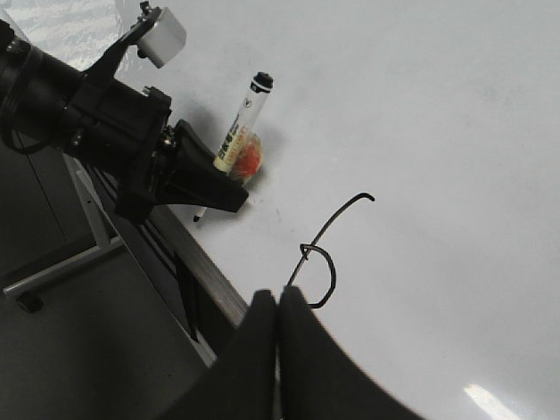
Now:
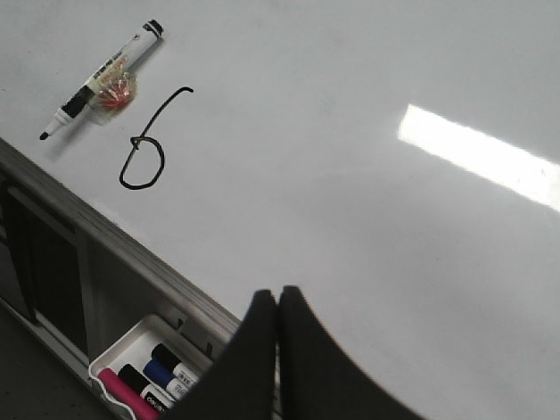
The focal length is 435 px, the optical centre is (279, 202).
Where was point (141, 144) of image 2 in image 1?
[311, 254]
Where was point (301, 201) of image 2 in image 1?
[512, 379]
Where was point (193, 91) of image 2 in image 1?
[373, 199]
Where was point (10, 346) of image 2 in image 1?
[175, 332]
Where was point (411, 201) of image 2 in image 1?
out of view
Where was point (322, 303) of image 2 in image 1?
out of view
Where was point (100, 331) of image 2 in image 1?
hidden
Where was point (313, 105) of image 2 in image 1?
[540, 248]
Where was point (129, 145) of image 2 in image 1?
[298, 252]
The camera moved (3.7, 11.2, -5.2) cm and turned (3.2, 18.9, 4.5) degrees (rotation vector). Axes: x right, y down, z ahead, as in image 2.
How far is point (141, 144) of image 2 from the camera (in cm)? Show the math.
Same point in image 1: (311, 254)
Lens distortion: small
Without the rotation = (311, 254) rotated by (-3.2, -18.9, -4.5) degrees = (170, 284)
Disparity in y = 284 - 144 = 140 px
Pixels from centre = 284 - 202 = 82 px
Depth = (focal length * move down - pixels from centre * move ahead) / disparity = (435 * 11.2 - 82 * (-5.2)) / 140 = (4872 - (-426.4)) / 140 = 5298.4 / 140 = 37.8 cm
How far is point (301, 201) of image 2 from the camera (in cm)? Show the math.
Same point in image 1: (512, 379)
Lens distortion: small
Without the rotation = (512, 379) rotated by (-3.2, -18.9, -4.5) degrees = (365, 374)
Disparity in y = 374 - 201 = 173 px
Pixels from centre = 374 - 202 = 172 px
Depth = (focal length * move down - pixels from centre * move ahead) / disparity = (435 * 11.2 - 172 * (-5.2)) / 173 = (4872 - (-894.4)) / 173 = 5766.4 / 173 = 33.3 cm
